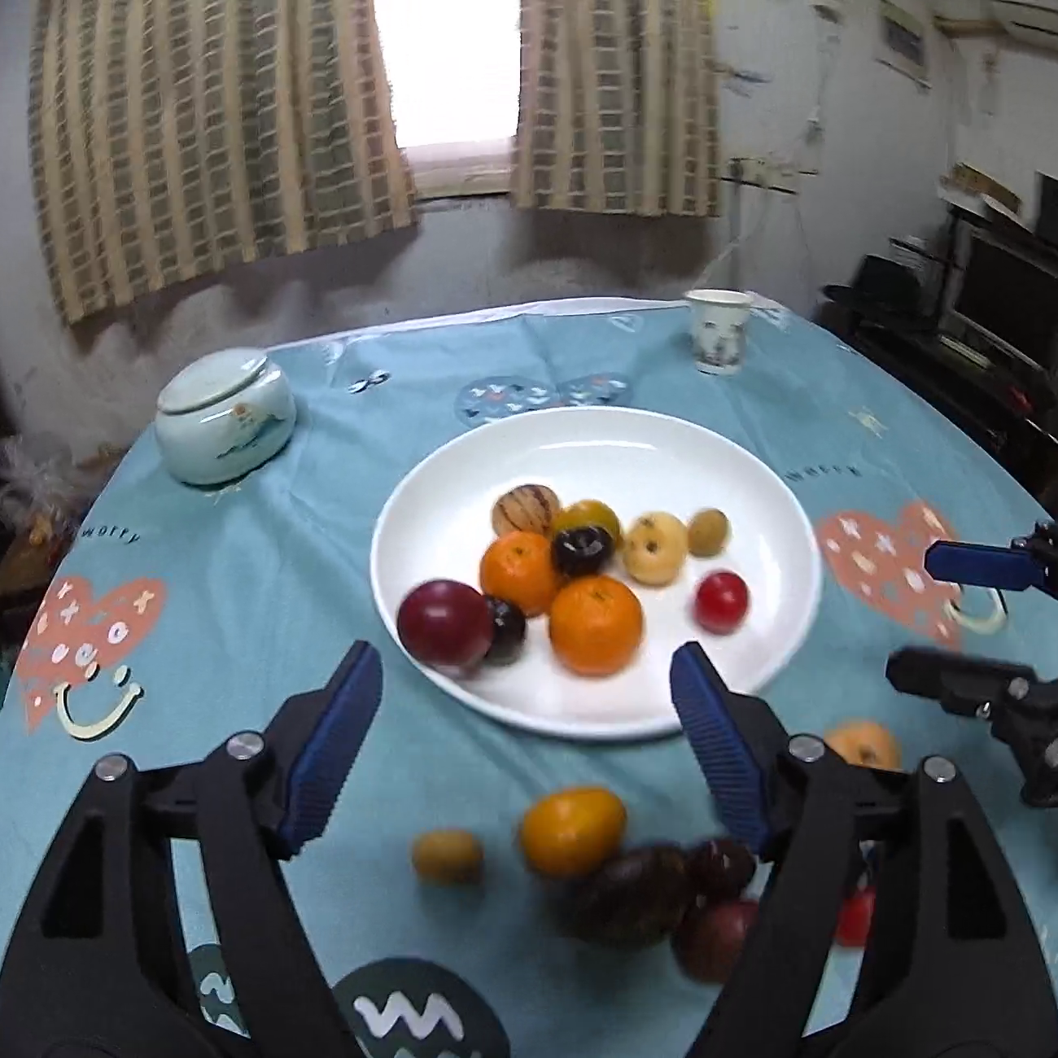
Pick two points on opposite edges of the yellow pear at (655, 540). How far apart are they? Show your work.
True size ≈ 4.1 cm
Opposite edges: (655, 511), (655, 587)
Apparent size = 587 − 511 = 76 px
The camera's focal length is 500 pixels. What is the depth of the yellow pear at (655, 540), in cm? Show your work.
Distance from the camera = focal length × true size / apparent size = 500 × 4.1 / 76 = 27.0 cm
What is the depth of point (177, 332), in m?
0.90
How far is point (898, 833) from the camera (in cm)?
5.4
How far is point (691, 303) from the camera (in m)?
0.47
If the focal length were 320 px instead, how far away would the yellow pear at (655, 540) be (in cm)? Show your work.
Distance from the camera = focal length × true size / apparent size = 320 × 4.1 / 76 = 17.3 cm
